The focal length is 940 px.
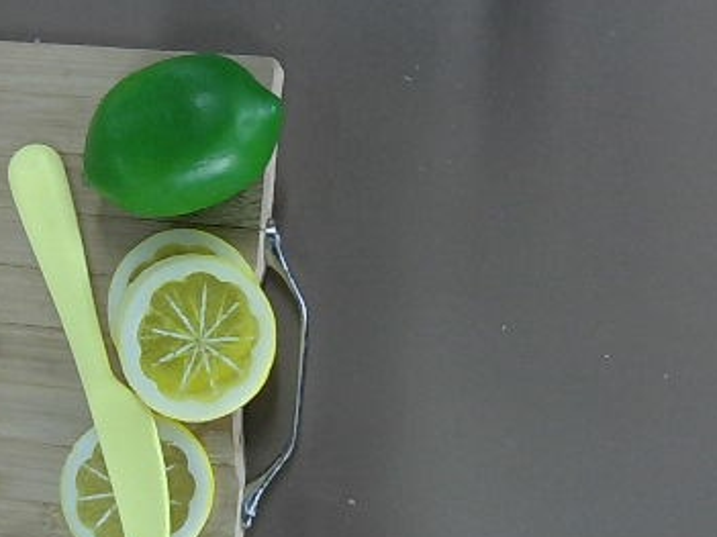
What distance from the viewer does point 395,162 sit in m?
0.37

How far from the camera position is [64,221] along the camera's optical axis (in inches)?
13.76

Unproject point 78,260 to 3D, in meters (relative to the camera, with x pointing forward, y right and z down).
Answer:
(0.348, -0.105, -0.003)

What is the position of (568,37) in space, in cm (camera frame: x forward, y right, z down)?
(36.4, 7.9, -8.7)

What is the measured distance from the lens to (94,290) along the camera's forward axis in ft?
1.15

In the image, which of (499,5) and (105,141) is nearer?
(105,141)

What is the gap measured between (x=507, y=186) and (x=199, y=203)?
0.12 m

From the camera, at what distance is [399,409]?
36.1 cm

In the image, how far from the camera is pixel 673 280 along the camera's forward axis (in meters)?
0.36

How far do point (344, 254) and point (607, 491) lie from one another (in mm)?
133

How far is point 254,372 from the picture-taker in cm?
33.3

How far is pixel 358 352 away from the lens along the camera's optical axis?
363 millimetres

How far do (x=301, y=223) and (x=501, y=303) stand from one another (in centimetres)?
8.3

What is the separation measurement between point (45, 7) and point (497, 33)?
179mm

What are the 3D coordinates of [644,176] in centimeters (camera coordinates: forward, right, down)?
(36.0, 10.6, -3.4)

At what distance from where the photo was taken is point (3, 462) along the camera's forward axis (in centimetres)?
35.4

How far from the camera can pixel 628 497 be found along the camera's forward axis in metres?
0.35

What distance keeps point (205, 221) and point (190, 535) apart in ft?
0.39

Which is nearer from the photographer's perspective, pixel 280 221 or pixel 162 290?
pixel 162 290

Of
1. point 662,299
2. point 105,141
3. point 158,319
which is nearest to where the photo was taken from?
point 105,141

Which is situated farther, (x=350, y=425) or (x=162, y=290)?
(x=350, y=425)

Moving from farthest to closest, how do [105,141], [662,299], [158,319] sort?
[662,299], [158,319], [105,141]

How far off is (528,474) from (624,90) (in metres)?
0.15
